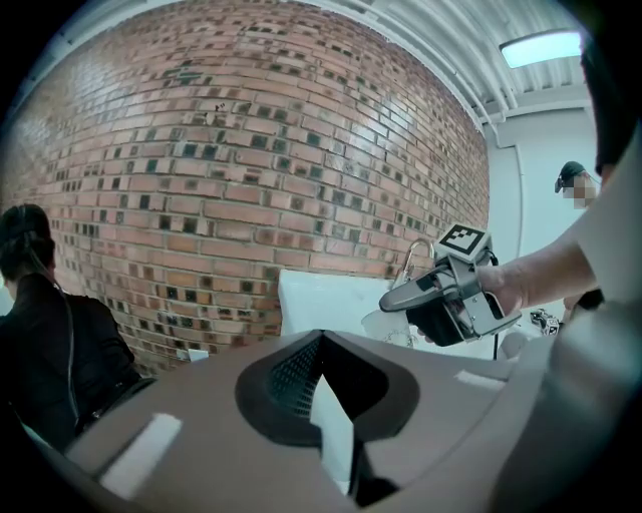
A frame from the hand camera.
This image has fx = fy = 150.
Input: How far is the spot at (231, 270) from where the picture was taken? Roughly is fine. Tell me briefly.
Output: Around 46 cm.
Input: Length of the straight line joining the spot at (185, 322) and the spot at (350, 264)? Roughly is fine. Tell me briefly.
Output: Around 68 cm, point to point.
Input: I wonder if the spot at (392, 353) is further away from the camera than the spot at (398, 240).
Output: no
